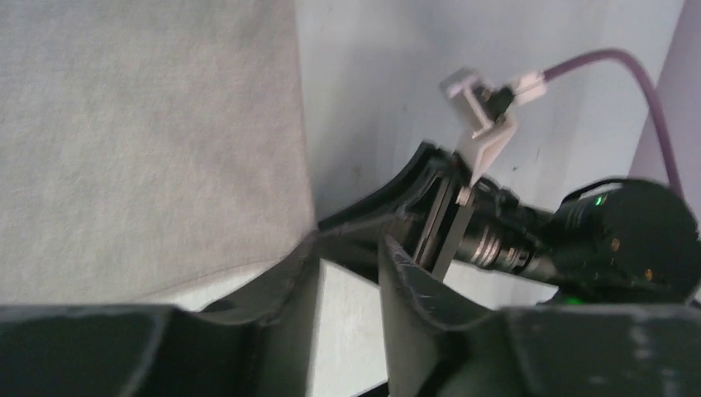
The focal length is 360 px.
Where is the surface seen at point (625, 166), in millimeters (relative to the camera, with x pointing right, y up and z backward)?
(495, 61, -637)

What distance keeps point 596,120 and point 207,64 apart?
1.789ft

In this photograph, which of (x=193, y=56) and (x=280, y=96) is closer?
(x=193, y=56)

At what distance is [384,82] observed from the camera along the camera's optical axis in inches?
11.63

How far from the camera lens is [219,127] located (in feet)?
0.77

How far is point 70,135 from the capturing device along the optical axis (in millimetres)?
194

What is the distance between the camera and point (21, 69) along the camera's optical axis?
0.577 feet

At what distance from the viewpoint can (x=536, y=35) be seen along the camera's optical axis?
1.270 ft

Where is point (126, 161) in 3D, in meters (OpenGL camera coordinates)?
(-0.136, 0.023, -0.212)

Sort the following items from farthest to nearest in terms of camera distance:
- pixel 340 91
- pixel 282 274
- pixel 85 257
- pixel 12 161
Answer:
1. pixel 340 91
2. pixel 85 257
3. pixel 12 161
4. pixel 282 274

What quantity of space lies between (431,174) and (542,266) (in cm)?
10.2

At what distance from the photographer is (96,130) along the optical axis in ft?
0.65

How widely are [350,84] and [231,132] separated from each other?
10.0 cm

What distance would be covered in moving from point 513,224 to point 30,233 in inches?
11.80

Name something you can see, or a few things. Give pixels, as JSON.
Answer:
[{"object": "purple cable", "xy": [636, 74]}]

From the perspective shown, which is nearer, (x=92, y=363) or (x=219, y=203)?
(x=92, y=363)

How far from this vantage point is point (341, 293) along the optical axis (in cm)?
34.3

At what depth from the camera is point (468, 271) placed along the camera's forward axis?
45.6cm
